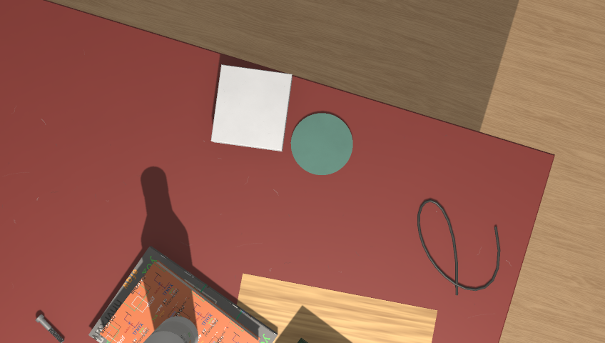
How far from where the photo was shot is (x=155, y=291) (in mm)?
1163

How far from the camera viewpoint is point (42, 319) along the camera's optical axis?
1.20 m

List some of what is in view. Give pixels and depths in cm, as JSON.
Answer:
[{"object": "box", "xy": [251, 108], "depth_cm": 116.5}, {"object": "bolt", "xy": [49, 328], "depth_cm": 119.5}]

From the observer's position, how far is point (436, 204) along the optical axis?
1206 mm

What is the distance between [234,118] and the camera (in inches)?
45.86

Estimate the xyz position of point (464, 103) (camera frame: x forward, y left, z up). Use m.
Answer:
(2.119, -0.418, 0.176)

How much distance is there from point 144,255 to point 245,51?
3.363 ft

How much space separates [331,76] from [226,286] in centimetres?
101.9

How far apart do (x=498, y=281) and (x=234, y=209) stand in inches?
15.91

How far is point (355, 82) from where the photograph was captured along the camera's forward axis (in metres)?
2.12

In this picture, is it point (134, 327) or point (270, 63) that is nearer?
point (134, 327)

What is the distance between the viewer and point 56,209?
47.52 inches

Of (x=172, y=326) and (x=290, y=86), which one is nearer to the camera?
(x=172, y=326)

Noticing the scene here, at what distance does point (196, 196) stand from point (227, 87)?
6.66 inches

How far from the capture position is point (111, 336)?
116.2 cm

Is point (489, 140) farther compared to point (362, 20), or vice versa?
point (362, 20)

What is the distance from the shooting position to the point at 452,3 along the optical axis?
2122mm

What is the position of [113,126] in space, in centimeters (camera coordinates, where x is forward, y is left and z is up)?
(120.9, 27.9, 6.6)
